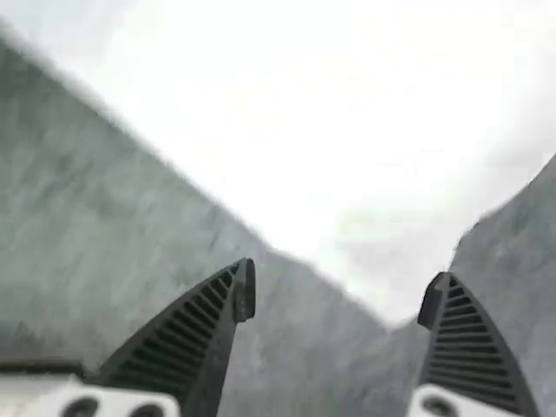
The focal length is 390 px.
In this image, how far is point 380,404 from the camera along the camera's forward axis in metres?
0.25

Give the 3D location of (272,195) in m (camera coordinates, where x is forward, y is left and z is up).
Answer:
(0.190, 0.007, 0.007)

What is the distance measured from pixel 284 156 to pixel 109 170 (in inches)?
3.22

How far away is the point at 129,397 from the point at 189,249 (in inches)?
5.22

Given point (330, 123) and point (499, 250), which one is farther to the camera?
point (499, 250)

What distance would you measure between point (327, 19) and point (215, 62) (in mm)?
49

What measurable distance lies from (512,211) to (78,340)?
245mm

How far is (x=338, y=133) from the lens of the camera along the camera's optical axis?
0.18m

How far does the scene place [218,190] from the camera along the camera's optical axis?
0.19m

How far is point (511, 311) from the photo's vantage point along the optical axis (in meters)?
0.22

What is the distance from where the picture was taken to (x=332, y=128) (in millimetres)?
176

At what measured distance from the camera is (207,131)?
0.18 meters

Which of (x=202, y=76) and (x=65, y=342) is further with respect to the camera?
(x=65, y=342)

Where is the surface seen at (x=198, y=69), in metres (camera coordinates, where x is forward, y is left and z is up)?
(0.166, 0.037, 0.059)

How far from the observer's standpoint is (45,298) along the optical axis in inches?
8.41

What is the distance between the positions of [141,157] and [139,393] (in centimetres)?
12.9

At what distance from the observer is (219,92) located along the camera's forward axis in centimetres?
17.0

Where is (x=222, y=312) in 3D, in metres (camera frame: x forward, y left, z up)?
(0.105, 0.017, -0.028)

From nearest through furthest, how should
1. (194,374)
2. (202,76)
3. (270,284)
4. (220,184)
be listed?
(194,374)
(202,76)
(220,184)
(270,284)

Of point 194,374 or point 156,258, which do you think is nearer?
point 194,374

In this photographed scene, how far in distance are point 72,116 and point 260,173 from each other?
0.281 feet

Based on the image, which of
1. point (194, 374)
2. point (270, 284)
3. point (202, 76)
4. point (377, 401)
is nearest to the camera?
point (194, 374)

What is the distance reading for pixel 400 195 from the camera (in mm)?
190
